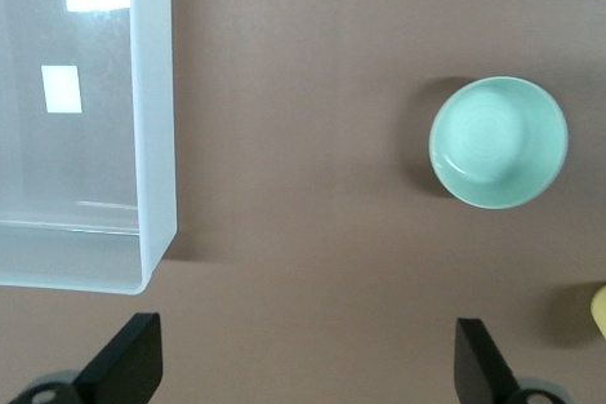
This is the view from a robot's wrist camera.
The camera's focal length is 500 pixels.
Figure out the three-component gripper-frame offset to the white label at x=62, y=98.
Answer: About 10.4 inches to the left, 3.6 inches up and 13.1 inches forward.
